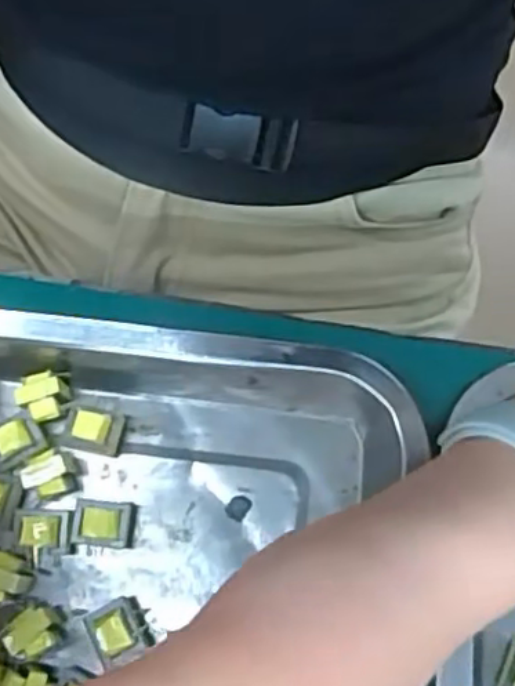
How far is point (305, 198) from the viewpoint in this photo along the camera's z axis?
16.03 inches

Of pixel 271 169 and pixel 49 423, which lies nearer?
pixel 49 423

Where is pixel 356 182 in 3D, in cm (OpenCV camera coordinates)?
(5.0, -8.1, 41.0)

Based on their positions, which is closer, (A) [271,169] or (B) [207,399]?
(B) [207,399]

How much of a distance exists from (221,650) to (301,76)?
26.4 centimetres

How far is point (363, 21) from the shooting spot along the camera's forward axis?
13.49 inches

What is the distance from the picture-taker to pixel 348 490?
1.016 feet

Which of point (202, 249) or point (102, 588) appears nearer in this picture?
point (102, 588)

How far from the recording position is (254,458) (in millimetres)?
315

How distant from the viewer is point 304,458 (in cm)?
31.4

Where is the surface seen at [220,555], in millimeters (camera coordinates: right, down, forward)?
(-14, 79, 306)

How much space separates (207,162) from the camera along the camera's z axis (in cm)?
39.5

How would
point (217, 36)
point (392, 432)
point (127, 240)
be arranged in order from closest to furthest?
point (392, 432) → point (217, 36) → point (127, 240)

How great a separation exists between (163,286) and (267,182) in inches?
3.32

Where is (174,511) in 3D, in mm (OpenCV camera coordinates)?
(-31, 63, 311)

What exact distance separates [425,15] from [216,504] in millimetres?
212

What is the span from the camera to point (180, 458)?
12.37 inches

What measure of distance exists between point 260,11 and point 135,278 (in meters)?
0.151

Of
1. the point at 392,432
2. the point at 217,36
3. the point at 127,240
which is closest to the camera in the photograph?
the point at 392,432

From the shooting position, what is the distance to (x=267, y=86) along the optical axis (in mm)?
371

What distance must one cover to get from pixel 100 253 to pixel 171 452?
0.526 feet

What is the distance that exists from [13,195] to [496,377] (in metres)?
0.295

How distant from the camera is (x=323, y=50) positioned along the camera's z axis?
355 mm
